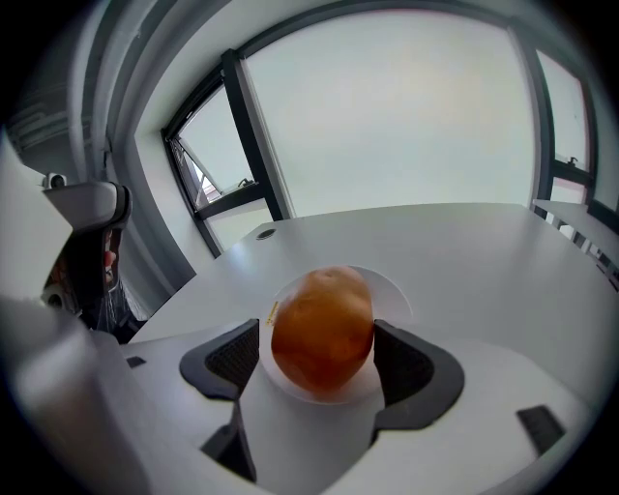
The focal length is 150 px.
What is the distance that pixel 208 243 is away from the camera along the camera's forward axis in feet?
3.971

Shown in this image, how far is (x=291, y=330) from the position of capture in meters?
0.068

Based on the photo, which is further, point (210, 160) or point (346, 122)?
point (210, 160)

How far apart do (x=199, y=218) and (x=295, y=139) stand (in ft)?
3.551

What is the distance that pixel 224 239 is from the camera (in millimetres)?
1241

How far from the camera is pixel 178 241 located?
984 millimetres

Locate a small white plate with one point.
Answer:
(398, 294)

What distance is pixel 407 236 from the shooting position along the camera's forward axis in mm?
235

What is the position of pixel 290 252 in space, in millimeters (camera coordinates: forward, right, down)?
(298, -43, 12)

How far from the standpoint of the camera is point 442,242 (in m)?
0.191

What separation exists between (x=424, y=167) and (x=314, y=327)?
792 millimetres

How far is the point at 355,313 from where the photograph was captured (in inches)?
2.80

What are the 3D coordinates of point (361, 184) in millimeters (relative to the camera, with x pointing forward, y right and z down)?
(662, 243, -307)

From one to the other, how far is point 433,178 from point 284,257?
0.749 meters

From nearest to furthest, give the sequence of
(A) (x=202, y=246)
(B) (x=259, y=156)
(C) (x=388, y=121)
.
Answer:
(C) (x=388, y=121), (B) (x=259, y=156), (A) (x=202, y=246)

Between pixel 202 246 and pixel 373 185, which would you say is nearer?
pixel 373 185

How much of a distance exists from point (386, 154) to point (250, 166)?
0.682 metres

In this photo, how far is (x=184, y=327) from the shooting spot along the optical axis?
0.184 m
